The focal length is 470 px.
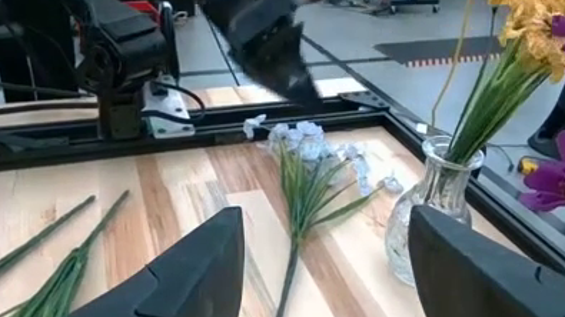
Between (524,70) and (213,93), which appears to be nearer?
(524,70)

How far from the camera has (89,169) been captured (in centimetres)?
54.5

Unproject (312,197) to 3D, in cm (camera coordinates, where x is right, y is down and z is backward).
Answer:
(3.3, 4.3, -51.3)

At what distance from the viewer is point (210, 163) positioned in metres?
0.576

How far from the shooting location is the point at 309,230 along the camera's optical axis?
19.06 inches

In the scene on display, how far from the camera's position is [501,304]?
0.223ft

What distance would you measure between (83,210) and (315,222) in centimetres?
24.2

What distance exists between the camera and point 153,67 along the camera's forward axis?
530 mm

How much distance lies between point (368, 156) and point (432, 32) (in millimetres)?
3870

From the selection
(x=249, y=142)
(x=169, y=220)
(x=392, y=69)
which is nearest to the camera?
(x=169, y=220)

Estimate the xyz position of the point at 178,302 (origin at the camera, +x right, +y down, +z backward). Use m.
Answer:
(-0.014, 0.019, -0.063)

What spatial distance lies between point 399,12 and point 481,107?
15.395 feet

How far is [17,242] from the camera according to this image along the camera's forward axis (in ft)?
1.427

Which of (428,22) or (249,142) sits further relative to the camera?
(428,22)

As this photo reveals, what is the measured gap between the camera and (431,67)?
134.21 inches

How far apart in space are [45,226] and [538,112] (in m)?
3.140

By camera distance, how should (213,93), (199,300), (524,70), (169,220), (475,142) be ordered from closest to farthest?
1. (199,300)
2. (524,70)
3. (475,142)
4. (169,220)
5. (213,93)

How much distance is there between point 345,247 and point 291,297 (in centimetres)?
8.8

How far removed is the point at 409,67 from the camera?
3375mm

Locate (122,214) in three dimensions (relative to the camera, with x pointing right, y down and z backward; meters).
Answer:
(-0.166, 0.059, -0.481)

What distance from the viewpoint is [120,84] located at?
20.67 inches

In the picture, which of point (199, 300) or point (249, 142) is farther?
point (249, 142)

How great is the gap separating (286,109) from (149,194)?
0.829 feet
